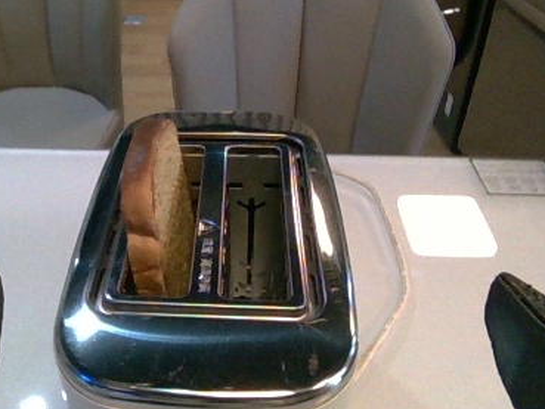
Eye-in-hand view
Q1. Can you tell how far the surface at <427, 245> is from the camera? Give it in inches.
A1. Approximately 25.1 in.

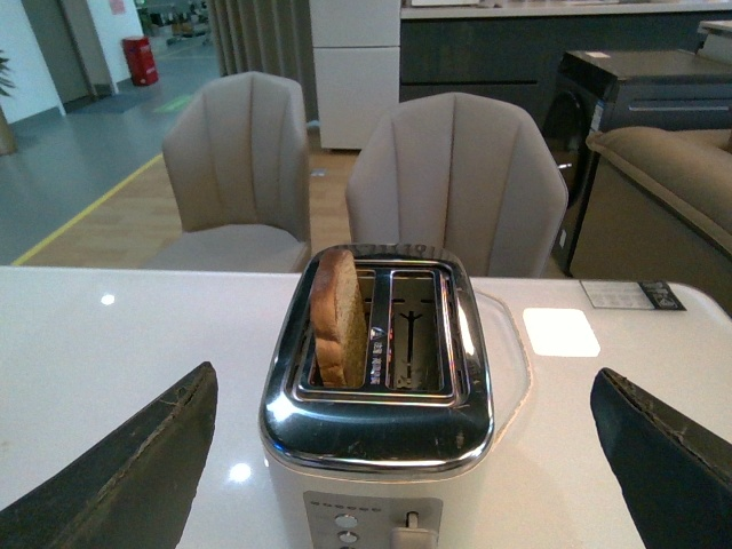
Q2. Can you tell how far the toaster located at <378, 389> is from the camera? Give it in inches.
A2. Approximately 11.7 in.

